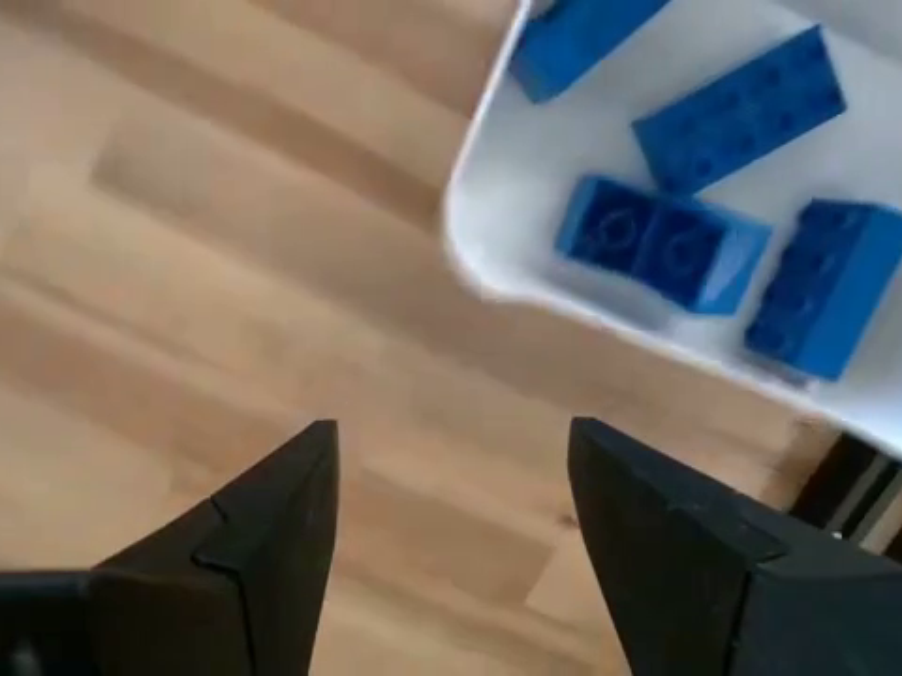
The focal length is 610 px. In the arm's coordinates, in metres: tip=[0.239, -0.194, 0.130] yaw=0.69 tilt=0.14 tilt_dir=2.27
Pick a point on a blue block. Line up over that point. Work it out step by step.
Blue block: pixel (752, 111)
Spot straight below the gripper: (428, 306)
Gap right in the image: about 0.114 m
Gap up in the image: about 0.074 m
Image right, in the arm's axes = (cos(yaw), sin(yaw)) = (cos(0.69), sin(0.69)) = (0.771, 0.637)
Image up, in the arm's axes = (-sin(yaw), cos(yaw)) = (-0.637, 0.771)
Move = gap right * image right + gap up * image up = 0.114 * (0.771, 0.637) + 0.074 * (-0.637, 0.771) = (0.041, 0.130) m
Target = tip + move = (0.239, -0.194) + (0.041, 0.130) = (0.280, -0.064) m
Distance to move = sqrt(0.041^2 + 0.130^2) = 0.136 m
Lined up before moving (within 0.02 m)? 0.136 >= 0.02, so no
